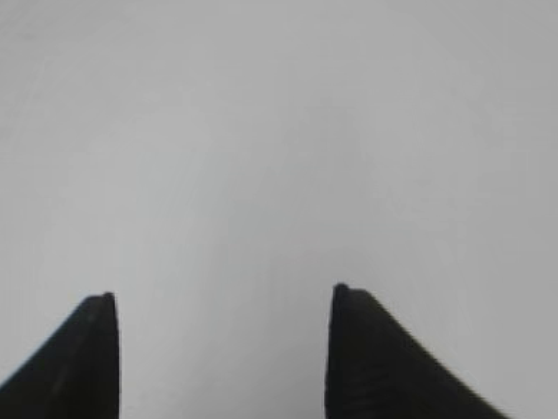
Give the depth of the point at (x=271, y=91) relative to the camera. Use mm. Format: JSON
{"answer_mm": 447}

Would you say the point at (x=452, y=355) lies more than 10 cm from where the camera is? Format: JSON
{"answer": true}

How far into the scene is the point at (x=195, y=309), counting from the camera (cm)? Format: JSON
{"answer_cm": 35.9}

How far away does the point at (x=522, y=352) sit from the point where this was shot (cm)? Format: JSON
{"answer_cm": 37.0}

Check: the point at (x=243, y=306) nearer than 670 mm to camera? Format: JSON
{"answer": true}

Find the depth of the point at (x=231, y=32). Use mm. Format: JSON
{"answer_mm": 471}

